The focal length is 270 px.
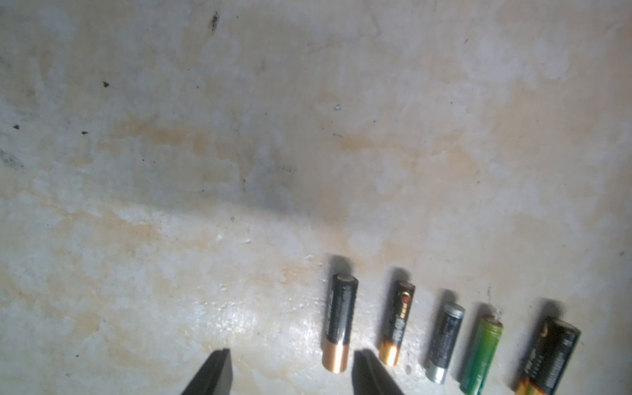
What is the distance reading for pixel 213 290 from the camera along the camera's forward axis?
0.485 ft

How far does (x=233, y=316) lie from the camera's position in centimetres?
15.0

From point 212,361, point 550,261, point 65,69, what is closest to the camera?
point 212,361

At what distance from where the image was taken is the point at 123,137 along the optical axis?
13.7cm

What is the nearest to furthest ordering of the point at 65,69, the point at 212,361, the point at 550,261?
the point at 212,361 < the point at 65,69 < the point at 550,261

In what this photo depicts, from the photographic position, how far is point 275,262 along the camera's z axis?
0.148m

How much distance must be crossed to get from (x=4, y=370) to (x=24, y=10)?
192 mm

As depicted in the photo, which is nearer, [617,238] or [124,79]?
[124,79]

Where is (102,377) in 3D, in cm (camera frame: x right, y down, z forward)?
(-12.9, 10.1, 15.1)

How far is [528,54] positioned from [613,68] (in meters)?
0.042

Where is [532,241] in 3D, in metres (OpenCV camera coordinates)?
(0.115, 0.022, 0.152)

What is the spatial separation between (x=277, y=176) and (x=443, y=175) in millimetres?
87

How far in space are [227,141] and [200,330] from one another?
0.102m

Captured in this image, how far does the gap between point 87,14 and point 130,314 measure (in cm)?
14.9

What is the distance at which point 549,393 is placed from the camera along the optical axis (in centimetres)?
14.8

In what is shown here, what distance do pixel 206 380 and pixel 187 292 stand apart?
85 mm

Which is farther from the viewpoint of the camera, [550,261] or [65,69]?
[550,261]

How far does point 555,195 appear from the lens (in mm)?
150

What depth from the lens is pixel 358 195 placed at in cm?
14.5

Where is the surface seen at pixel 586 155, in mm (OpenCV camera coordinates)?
(137, -19, 148)

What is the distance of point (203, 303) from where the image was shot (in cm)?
14.8

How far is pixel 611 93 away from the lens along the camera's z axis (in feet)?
0.477
